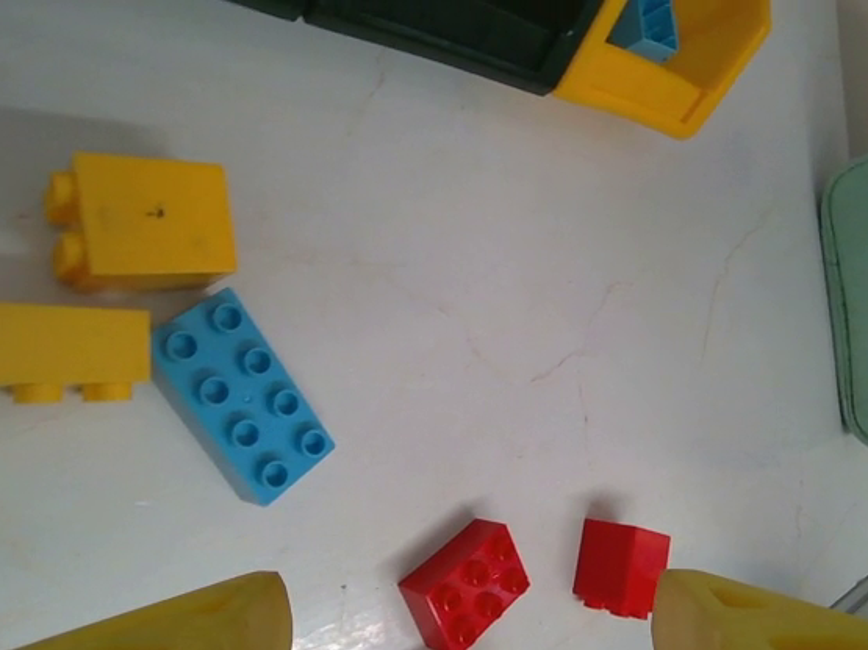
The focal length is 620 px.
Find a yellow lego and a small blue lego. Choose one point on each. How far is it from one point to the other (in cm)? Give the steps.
Yellow lego: pixel (144, 219), depth ≈ 16.4 cm
Small blue lego: pixel (229, 386), depth ≈ 18.4 cm
Offset in the image plane ≈ 4.8 cm
Depth offset = 18.4 - 16.4 = 2.0 cm
Total distance = √(offset in the image plane² + depth offset²) = √(4.8² + 2.0²) = 5.2 cm
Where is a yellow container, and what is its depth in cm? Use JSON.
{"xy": [670, 97], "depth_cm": 32.4}
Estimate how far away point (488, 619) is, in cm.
24.7
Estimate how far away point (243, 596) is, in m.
0.082
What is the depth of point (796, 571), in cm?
47.7
